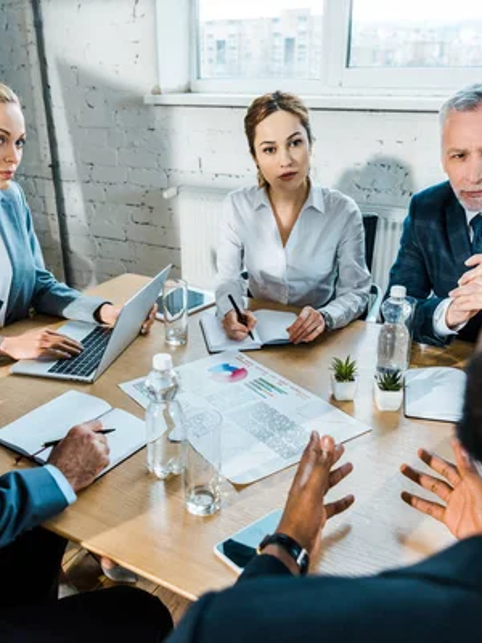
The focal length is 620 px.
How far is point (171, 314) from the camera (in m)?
1.71
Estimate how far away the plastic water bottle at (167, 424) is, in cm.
117.8
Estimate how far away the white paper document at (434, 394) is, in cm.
140.3
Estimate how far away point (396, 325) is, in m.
1.52
